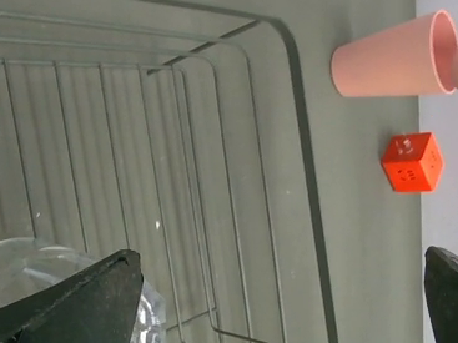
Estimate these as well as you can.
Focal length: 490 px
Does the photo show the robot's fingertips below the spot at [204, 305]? No.
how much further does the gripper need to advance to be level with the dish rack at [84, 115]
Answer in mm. That'd be 173 mm.
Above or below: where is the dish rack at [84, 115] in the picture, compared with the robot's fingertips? In the picture, the dish rack at [84, 115] is above the robot's fingertips.
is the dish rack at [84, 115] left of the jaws yes
